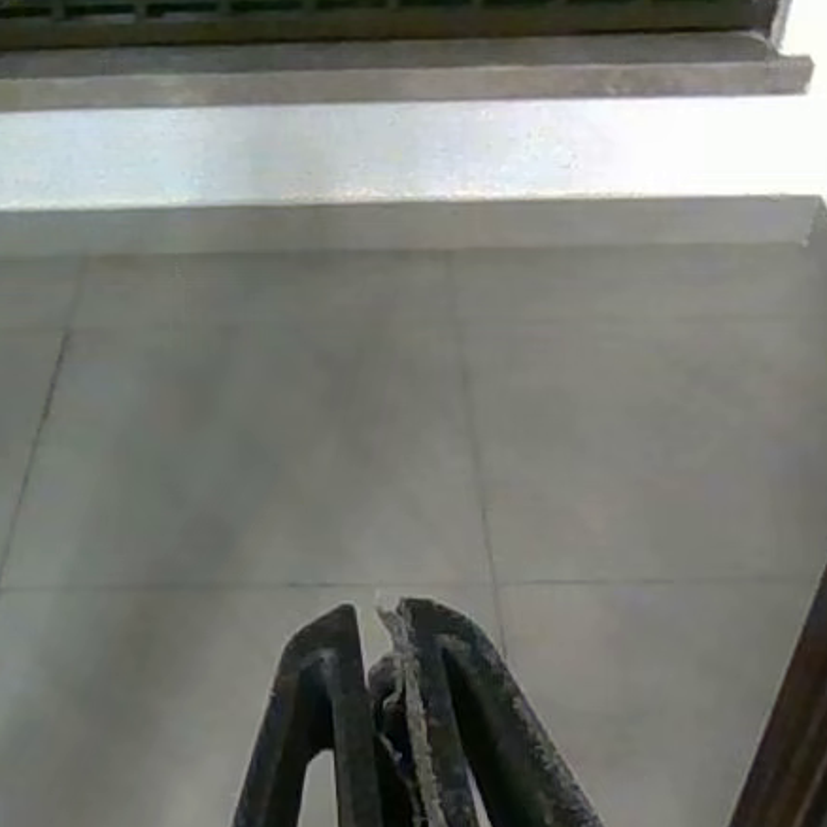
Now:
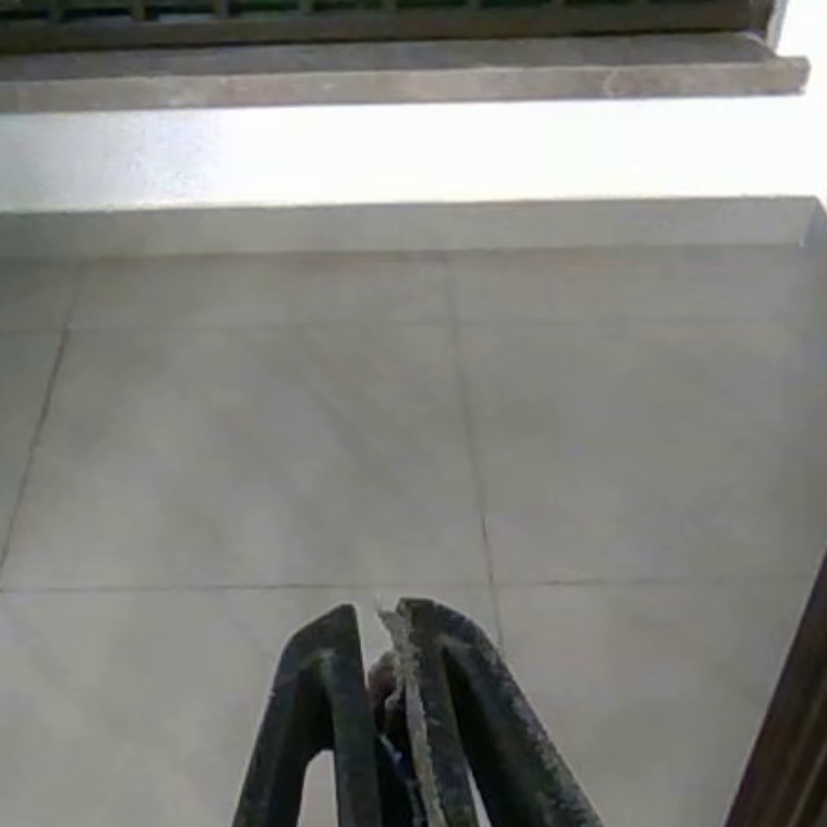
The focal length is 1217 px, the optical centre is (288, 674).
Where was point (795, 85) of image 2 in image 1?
[799, 85]
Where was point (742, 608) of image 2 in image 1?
[745, 609]
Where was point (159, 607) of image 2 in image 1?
[161, 605]
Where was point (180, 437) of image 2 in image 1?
[182, 435]
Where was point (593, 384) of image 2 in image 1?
[596, 383]
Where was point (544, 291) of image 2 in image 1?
[547, 290]
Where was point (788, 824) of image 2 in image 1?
[791, 826]
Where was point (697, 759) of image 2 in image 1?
[699, 760]
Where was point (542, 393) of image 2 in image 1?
[545, 392]
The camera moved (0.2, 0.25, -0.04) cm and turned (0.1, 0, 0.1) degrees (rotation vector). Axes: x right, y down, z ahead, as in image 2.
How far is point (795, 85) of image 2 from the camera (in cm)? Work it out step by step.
In image 1: (799, 85)
Lens distortion: small
With the camera's turn undone = (799, 85) rotated by (-0.1, 0, -0.1) degrees = (798, 87)
Shift in x = 798 - 795 = 3 px, too small to triangulate
Depth ≈ 189.6 cm
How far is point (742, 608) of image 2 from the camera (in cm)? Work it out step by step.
In image 1: (745, 609)
Lens distortion: small
With the camera's turn undone = (745, 609) rotated by (-0.1, 0, -0.1) degrees = (745, 610)
Shift in x = 745 - 742 = 3 px, too small to triangulate
Depth ≈ 141.0 cm
